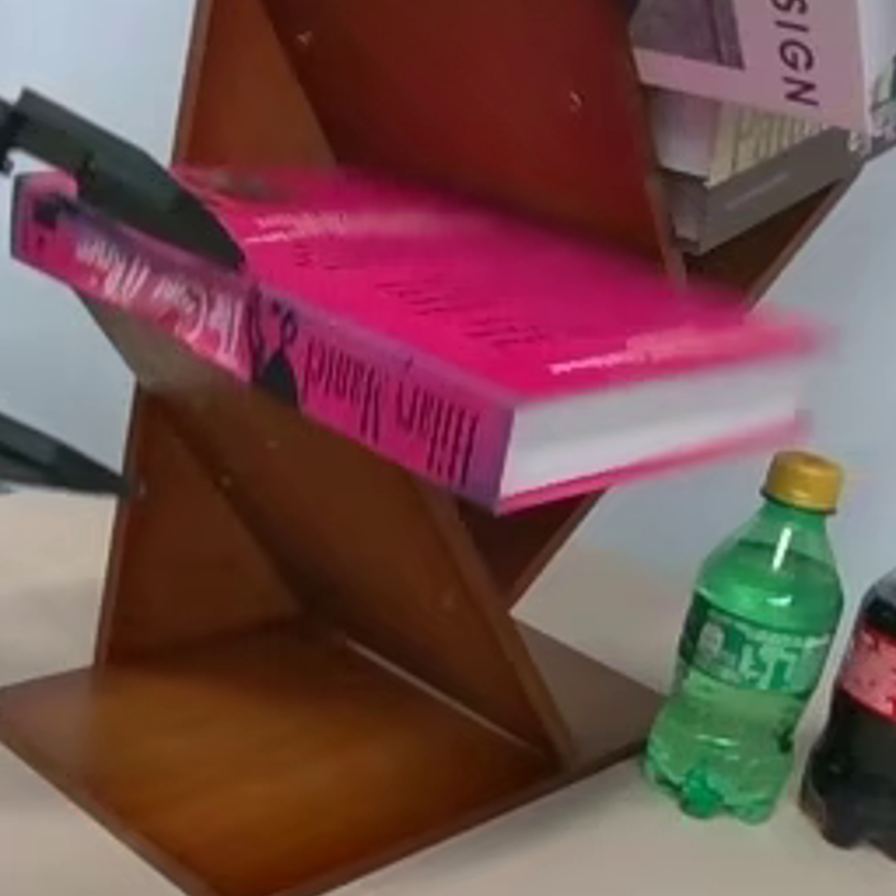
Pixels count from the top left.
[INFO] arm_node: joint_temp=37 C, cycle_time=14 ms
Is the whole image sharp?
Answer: No, the image is somewhat soft, and parts of it are blurred.
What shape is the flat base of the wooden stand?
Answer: The base is a flat four-sided board with straight edges.
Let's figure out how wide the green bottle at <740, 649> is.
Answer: about 5.9cm
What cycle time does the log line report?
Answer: 14 ms
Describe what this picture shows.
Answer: A dark gripper is at a thick pink book on a brown wooden stand with angled shelves, with other books higher up and two soda bottles standing to the right.
